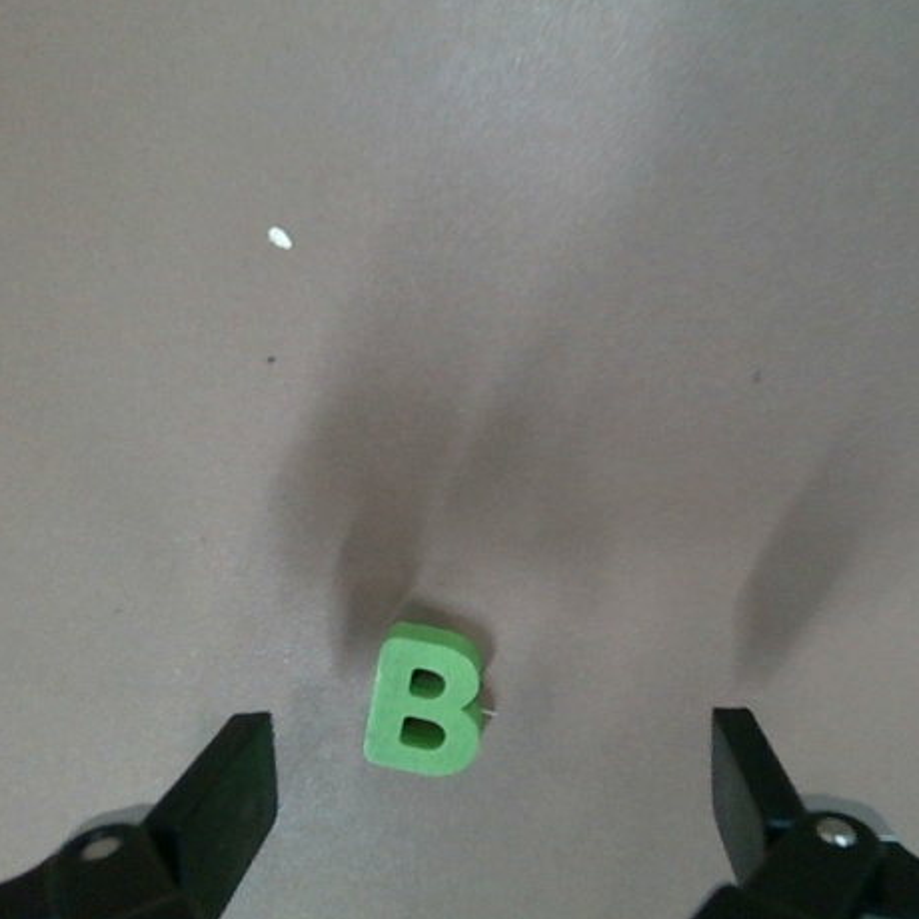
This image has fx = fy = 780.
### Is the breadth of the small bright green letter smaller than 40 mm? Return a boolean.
true

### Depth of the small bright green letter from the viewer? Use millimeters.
about 168 mm

